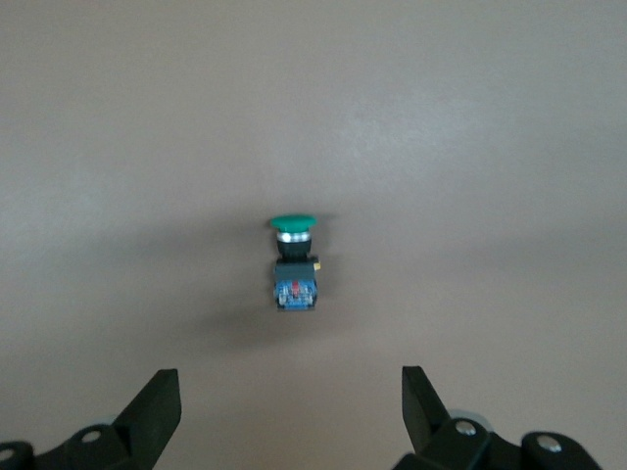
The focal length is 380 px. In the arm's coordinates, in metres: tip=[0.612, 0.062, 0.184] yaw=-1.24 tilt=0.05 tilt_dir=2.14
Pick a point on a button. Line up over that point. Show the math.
Button: at (295, 266)
Going straight down, the gripper lands at: (309, 285)
Offset right in the picture ≈ -0.012 m
Offset up in the picture ≈ 0.016 m
Picture right, in the arm's axes = (cos(yaw), sin(yaw)) = (cos(-1.24), sin(-1.24)) = (0.325, -0.946)
Picture up, in the arm's axes = (-sin(yaw), cos(yaw)) = (0.946, 0.325)
Move = offset right × picture right + offset up × picture up = -0.012 × (0.325, -0.946) + 0.016 × (0.946, 0.325) = (0.011, 0.017) m
New position = tip + move = (0.612, 0.062) + (0.011, 0.017) = (0.623, 0.079) m
Distance to move = √(0.011² + 0.017²) = 0.02025 m
Lined up before moving (within 0.02 m)? 0.02025 ≥ 0.02, so no
